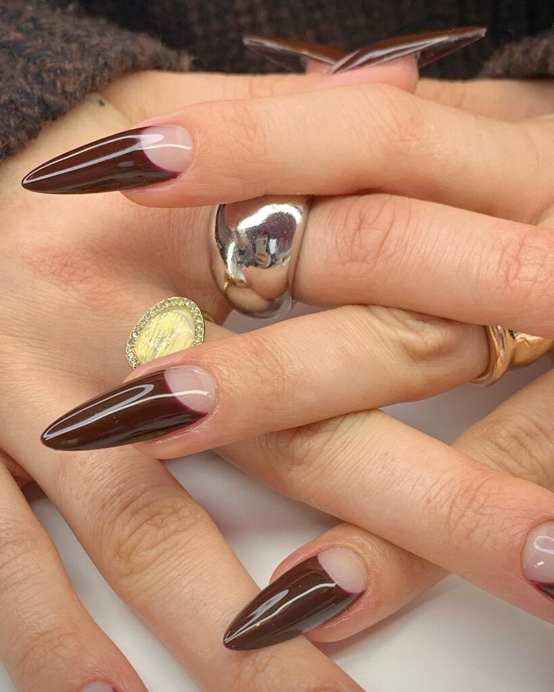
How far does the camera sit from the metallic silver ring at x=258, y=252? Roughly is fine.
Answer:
That's 0.18m.
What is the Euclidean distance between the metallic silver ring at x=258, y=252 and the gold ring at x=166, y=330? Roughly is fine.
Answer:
About 0.02m.
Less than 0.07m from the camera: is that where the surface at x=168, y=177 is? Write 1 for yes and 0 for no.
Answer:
0
